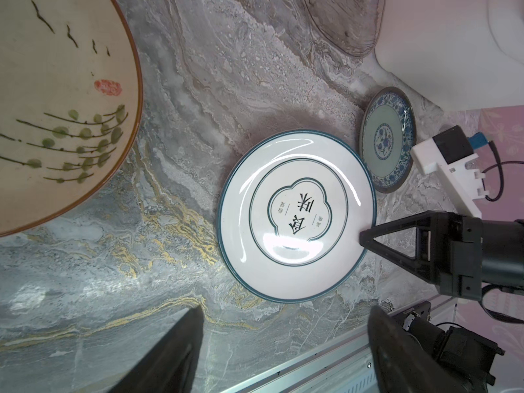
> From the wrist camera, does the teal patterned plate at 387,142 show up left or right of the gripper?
right
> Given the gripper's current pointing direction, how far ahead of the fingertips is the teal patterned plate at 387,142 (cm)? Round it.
30
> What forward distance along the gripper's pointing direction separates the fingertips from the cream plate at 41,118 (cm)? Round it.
9
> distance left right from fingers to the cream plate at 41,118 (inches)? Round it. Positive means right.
-6
